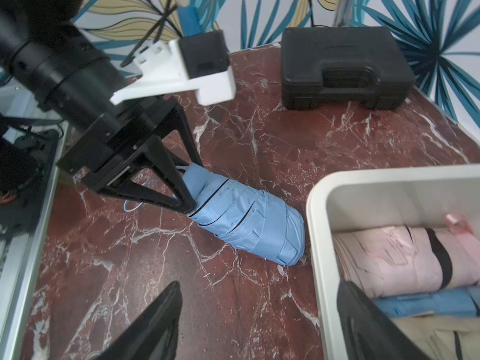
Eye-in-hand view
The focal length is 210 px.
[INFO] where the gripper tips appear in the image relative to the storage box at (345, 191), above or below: below
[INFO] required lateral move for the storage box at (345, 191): right
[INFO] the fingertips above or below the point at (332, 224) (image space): below
